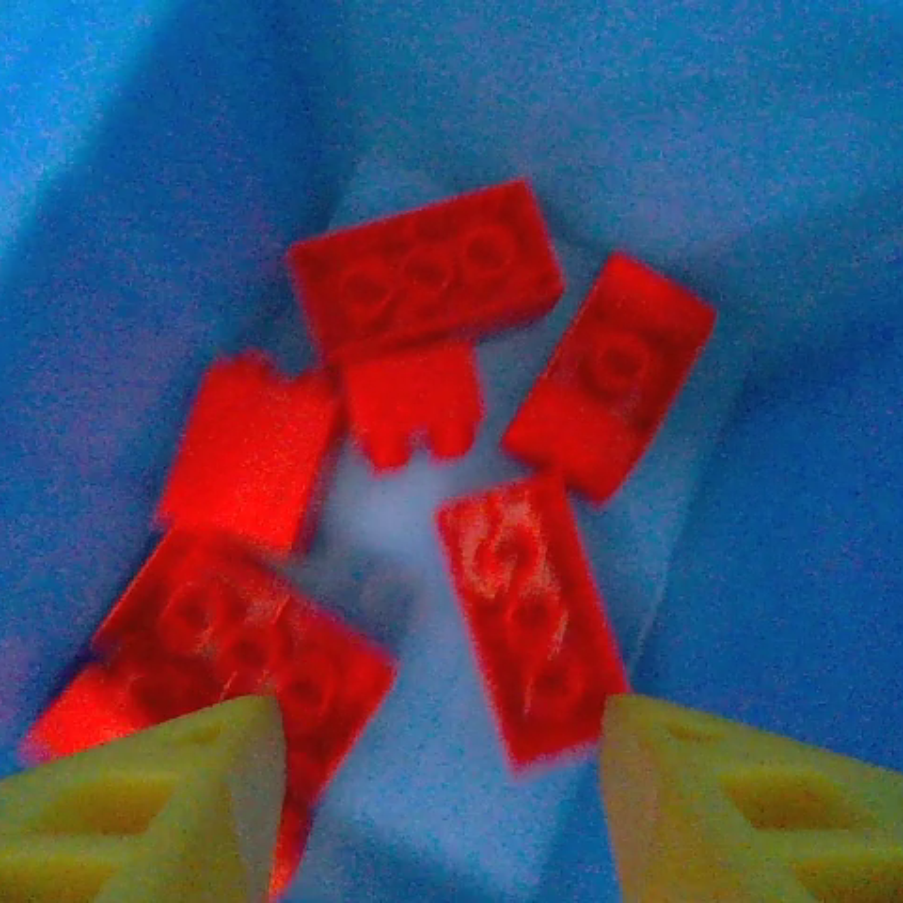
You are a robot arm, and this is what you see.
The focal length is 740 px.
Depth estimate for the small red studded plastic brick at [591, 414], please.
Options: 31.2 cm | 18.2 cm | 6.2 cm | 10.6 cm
18.2 cm
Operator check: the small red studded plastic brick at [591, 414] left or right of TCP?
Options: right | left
right
